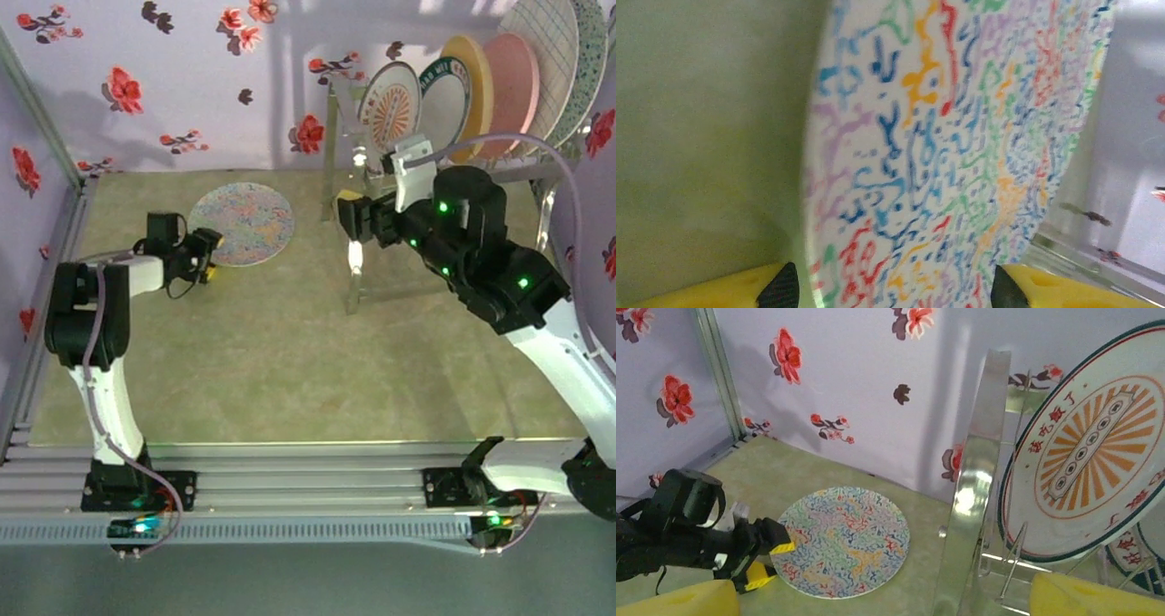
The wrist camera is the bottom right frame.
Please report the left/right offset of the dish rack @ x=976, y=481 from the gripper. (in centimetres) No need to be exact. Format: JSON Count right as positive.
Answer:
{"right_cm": 5}
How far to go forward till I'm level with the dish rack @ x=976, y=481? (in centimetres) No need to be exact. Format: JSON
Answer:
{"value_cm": 10}
